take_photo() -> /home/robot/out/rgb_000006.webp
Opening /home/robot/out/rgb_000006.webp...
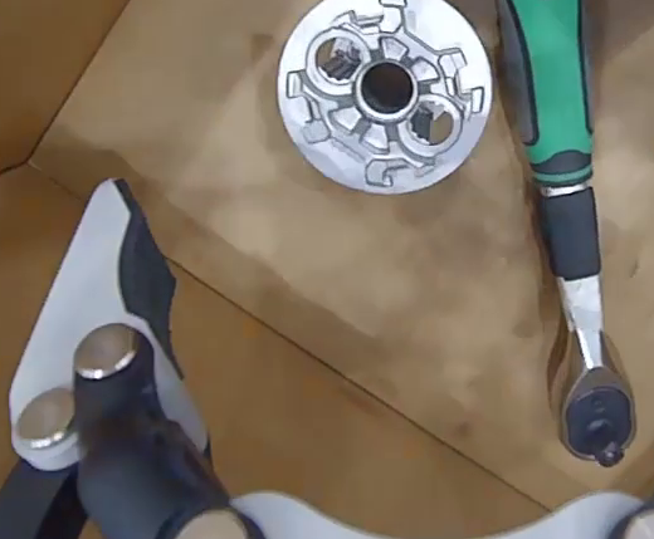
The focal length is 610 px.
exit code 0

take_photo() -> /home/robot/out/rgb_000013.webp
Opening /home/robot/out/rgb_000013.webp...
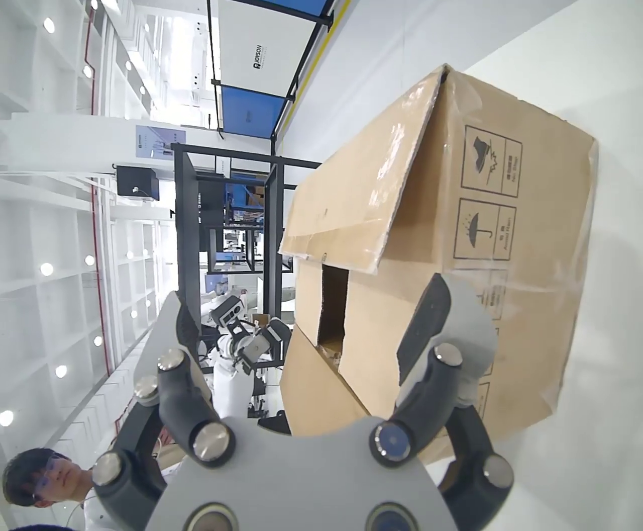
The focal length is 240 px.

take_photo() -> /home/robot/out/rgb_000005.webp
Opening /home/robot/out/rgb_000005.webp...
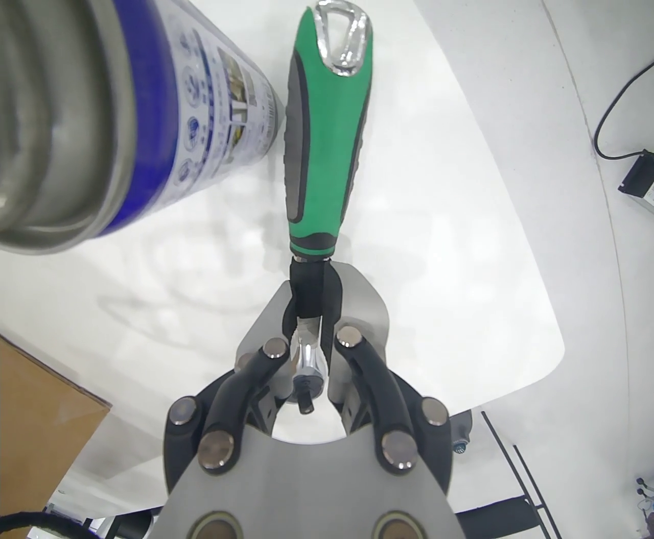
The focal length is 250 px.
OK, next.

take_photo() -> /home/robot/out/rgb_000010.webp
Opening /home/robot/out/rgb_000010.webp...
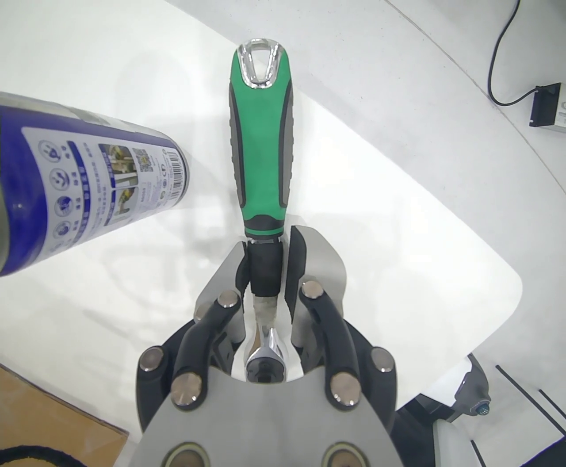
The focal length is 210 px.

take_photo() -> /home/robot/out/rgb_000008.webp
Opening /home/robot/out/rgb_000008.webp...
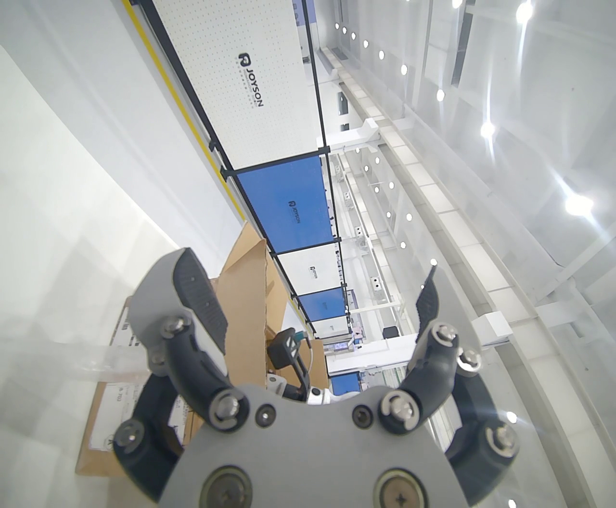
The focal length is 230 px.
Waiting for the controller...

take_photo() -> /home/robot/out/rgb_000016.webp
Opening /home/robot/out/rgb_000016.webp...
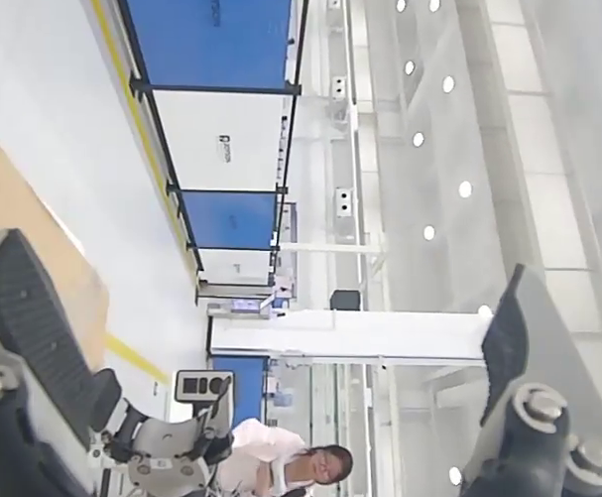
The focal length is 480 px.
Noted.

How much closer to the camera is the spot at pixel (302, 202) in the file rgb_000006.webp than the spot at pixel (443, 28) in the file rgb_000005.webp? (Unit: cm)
27.6cm
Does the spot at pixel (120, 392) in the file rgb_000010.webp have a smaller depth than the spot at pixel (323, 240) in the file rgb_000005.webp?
no
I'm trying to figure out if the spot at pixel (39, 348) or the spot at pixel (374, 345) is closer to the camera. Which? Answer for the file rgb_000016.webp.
the spot at pixel (39, 348)
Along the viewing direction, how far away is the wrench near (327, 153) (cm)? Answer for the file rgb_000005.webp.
8.5cm
